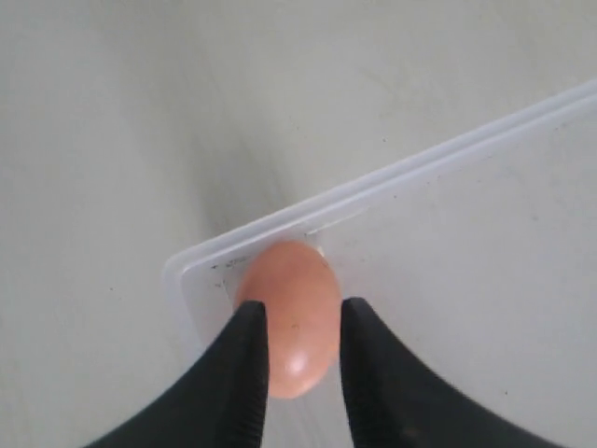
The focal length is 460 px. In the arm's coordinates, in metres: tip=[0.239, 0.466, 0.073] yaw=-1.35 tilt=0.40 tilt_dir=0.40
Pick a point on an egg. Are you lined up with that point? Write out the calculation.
Egg: at (289, 277)
Spot straight below the gripper: (307, 309)
Error right in the image ~ -0.007 m
Error up in the image ~ 0.011 m
Image right, in the arm's axes = (cos(yaw), sin(yaw)) = (cos(-1.35), sin(-1.35)) = (0.219, -0.976)
Image up, in the arm's axes = (-sin(yaw), cos(yaw)) = (0.976, 0.219)
Move = error right * image right + error up * image up = -0.007 * (0.219, -0.976) + 0.011 * (0.976, 0.219) = (0.009, 0.009) m
Goal = tip + move = (0.239, 0.466) + (0.009, 0.009) = (0.248, 0.475) m
Length of the move = sqrt(0.009**2 + 0.009**2) = 0.013 m
Lined up (within 0.02 m)? 0.013 < 0.02, so yes
